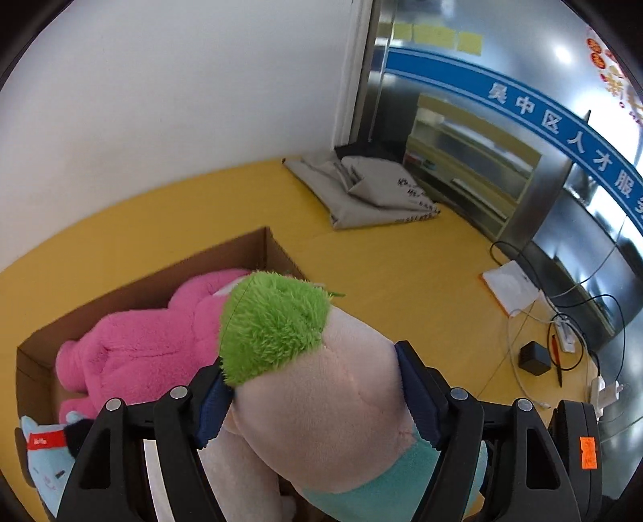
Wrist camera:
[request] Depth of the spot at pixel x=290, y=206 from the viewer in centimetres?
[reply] 53.5
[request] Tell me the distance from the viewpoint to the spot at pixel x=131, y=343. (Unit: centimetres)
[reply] 17.3
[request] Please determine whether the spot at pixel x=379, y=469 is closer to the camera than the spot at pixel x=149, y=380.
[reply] yes
